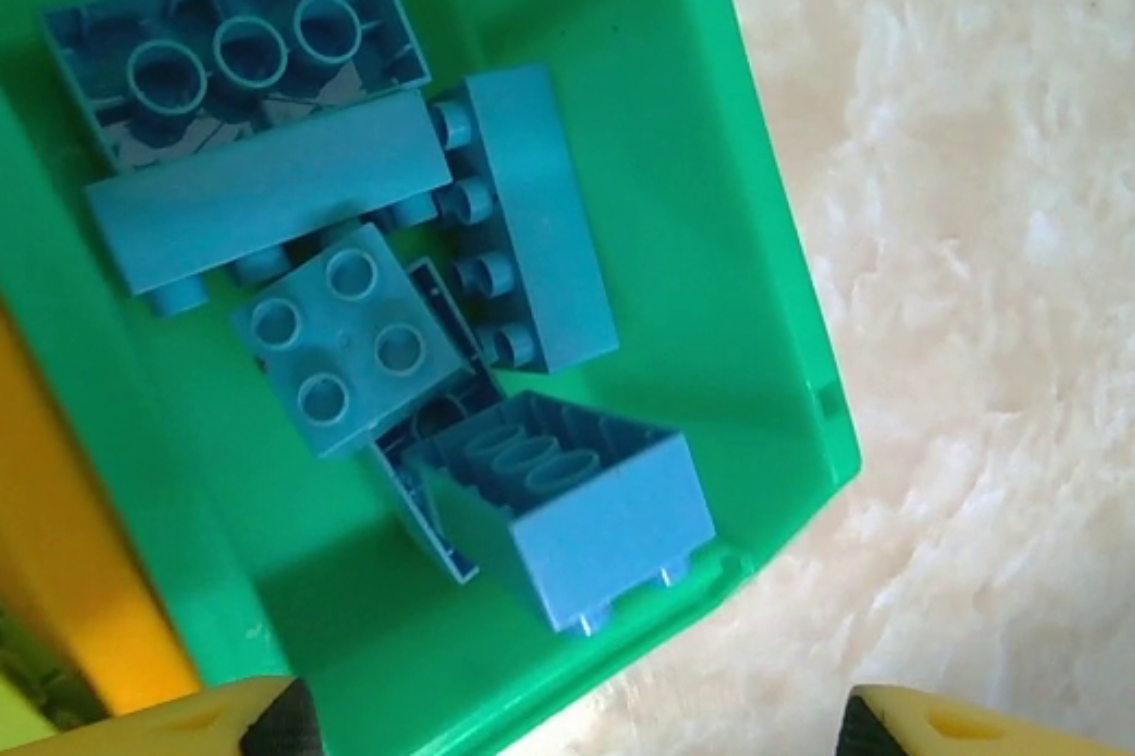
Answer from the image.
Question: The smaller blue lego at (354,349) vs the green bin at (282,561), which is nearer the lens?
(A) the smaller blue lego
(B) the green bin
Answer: (A) the smaller blue lego

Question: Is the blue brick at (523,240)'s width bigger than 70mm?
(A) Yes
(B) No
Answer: (B) No

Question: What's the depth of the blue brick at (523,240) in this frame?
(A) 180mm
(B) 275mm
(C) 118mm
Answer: (A) 180mm

